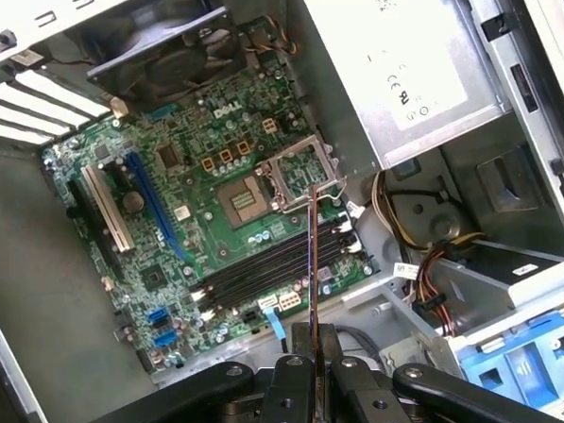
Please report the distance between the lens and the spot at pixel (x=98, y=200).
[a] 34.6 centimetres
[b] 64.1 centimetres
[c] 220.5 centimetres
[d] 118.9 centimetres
a

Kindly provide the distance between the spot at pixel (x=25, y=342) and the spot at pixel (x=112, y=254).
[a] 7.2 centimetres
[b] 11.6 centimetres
b

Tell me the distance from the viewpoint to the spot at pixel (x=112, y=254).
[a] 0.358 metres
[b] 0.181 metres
a

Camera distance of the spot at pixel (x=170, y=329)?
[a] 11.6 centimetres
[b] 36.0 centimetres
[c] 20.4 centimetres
b

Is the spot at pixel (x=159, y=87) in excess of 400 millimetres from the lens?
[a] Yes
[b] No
b

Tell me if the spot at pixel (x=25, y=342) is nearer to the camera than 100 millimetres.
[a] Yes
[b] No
b

